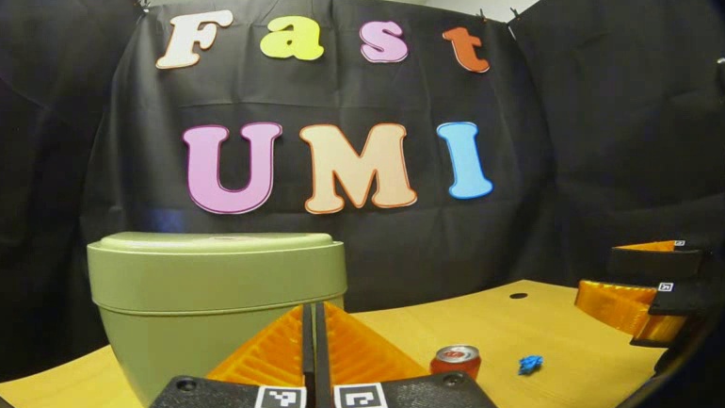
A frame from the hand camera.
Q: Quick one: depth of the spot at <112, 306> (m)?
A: 0.142 m.
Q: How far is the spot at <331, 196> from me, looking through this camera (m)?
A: 0.821 m.
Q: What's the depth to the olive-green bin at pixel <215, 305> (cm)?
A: 18.0 cm.
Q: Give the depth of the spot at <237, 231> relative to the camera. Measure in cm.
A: 77.1 cm.
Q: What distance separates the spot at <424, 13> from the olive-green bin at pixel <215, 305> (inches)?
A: 52.8 in.
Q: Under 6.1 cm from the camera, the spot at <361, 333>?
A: No.
